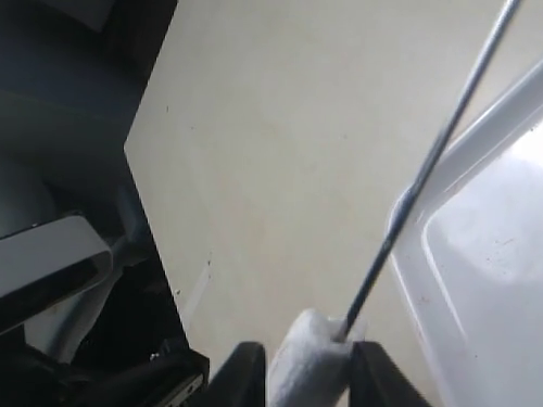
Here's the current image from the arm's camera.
Question: What planar move lines the claw up with the thin metal skewer at (x=500, y=32), no forward motion, in cm? Use signs: + is right and down.
Answer: 9.4, -7.4

Question: Compute the distance along the gripper's forward axis from the finger tips to the thin metal skewer at (x=500, y=32). In cm, please.
Answer: 17.8

